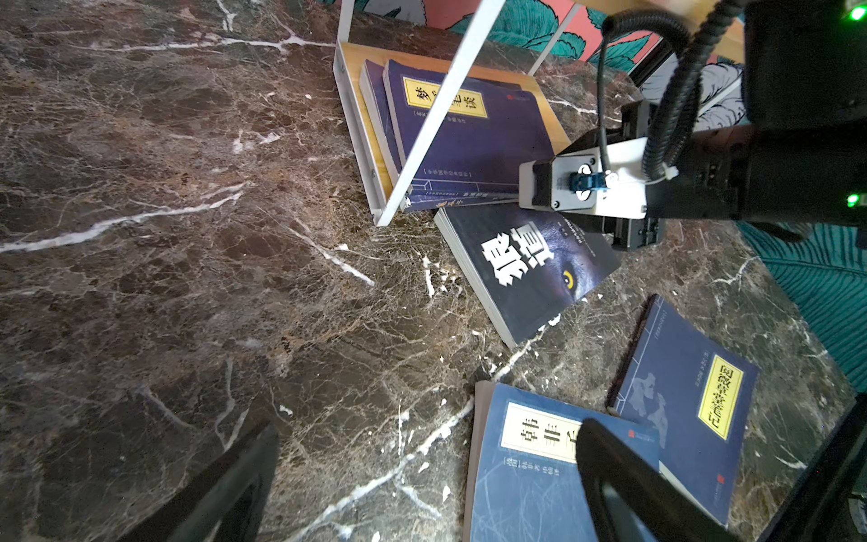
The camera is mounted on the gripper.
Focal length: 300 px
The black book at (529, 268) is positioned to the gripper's right.
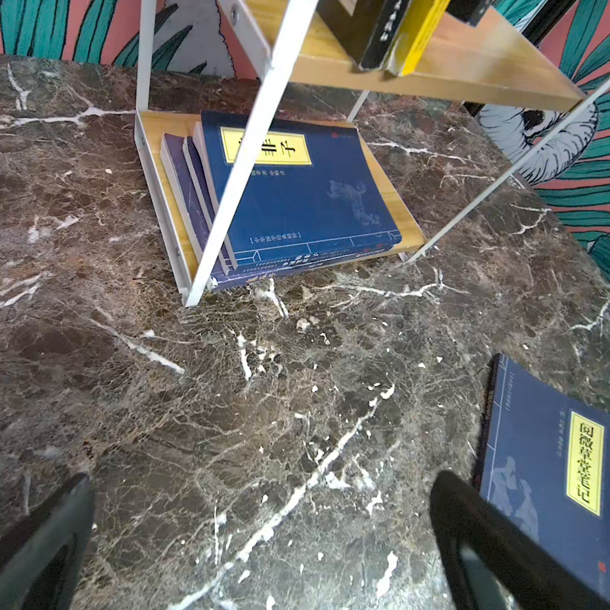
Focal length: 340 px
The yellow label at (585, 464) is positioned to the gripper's right.
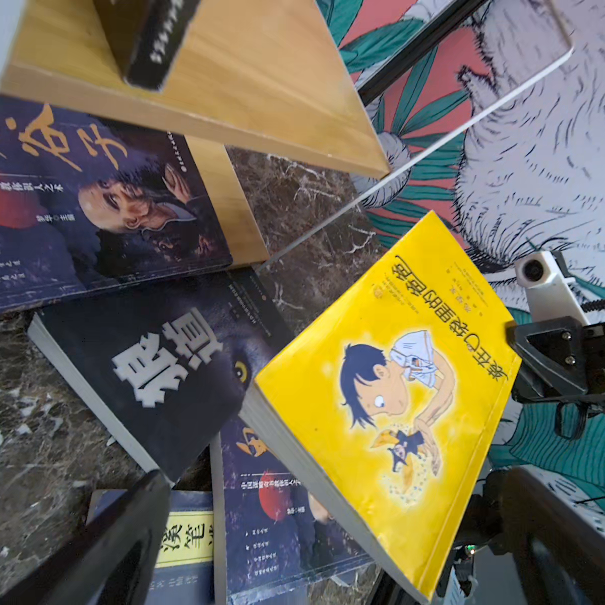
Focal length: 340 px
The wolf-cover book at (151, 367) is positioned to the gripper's left.
